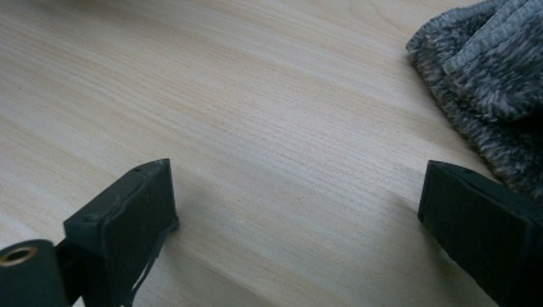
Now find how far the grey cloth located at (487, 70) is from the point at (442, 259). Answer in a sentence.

The estimated distance from the grey cloth located at (487, 70) to the point at (442, 259) is 6.9 cm.

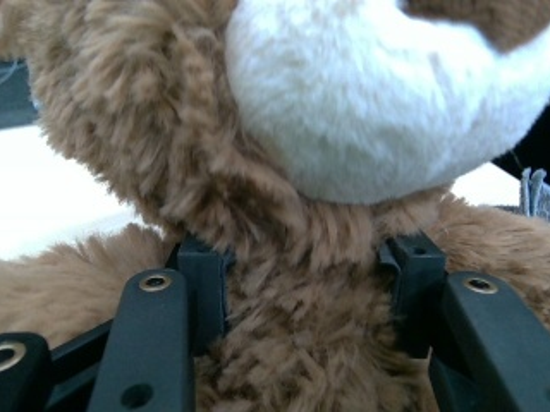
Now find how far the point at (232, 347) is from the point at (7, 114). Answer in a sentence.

The estimated distance from the point at (232, 347) to the point at (7, 114) is 173.3 cm.

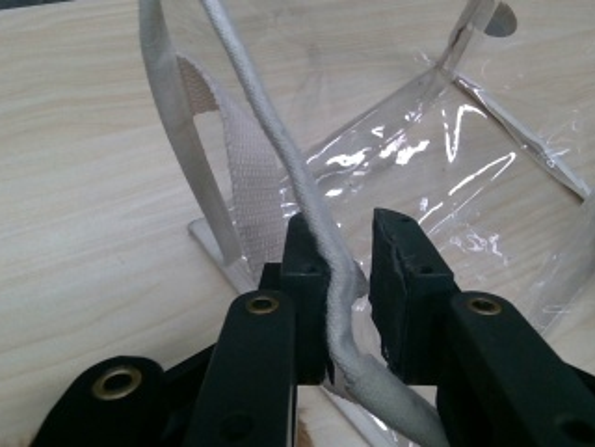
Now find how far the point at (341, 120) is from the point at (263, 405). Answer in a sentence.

The estimated distance from the point at (341, 120) to the point at (263, 405) is 27.3 cm.

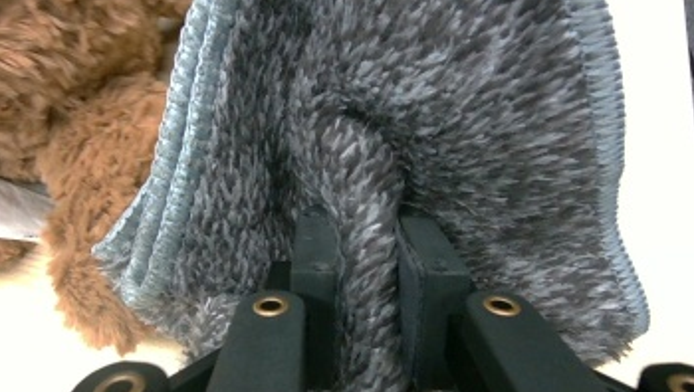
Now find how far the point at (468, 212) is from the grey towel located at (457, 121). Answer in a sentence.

The estimated distance from the point at (468, 212) to the grey towel located at (457, 121) is 2.1 cm.

